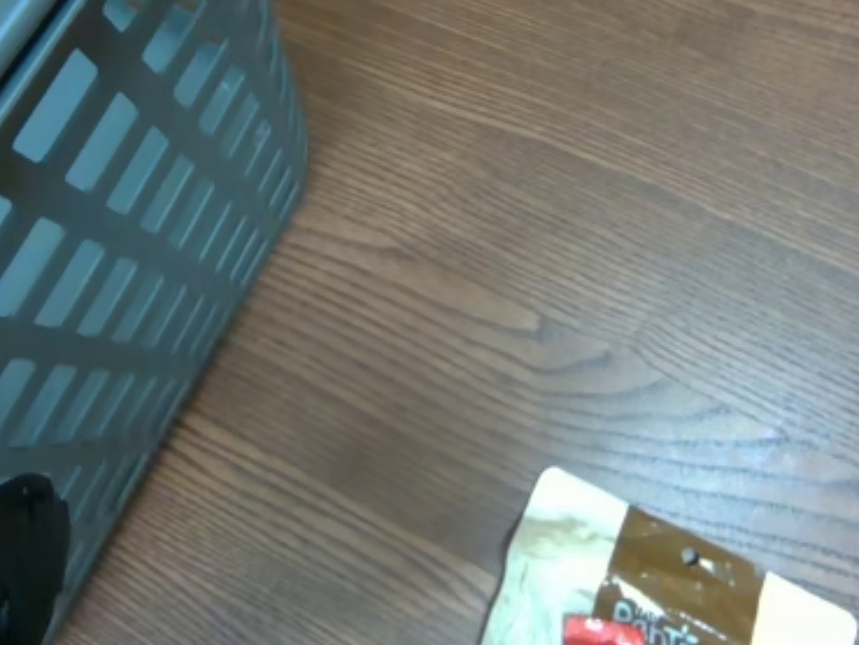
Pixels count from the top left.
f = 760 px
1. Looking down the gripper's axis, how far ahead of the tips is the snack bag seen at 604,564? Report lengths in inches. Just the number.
7.1
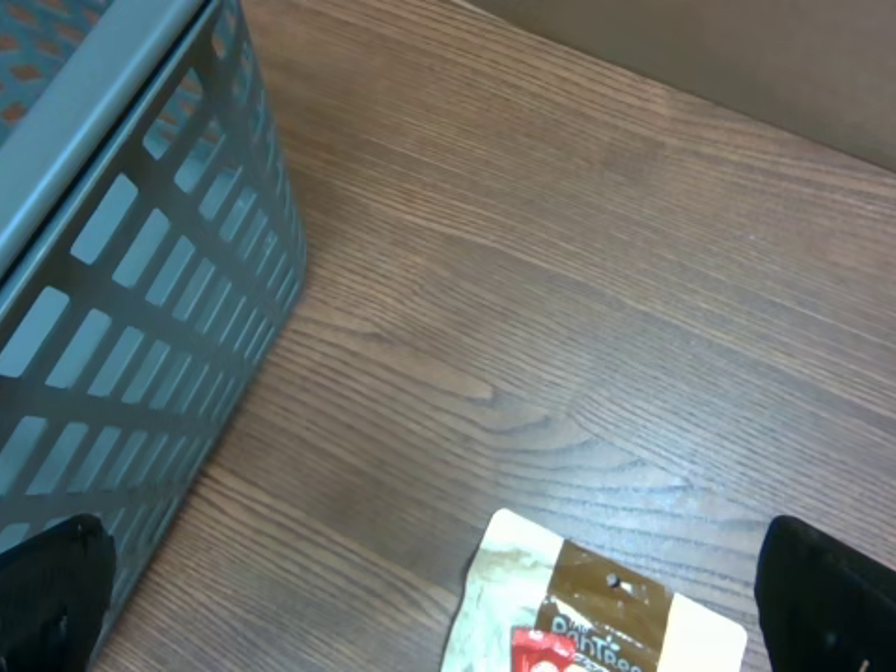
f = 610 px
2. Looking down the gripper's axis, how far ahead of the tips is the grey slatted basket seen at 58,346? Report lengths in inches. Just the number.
3.3
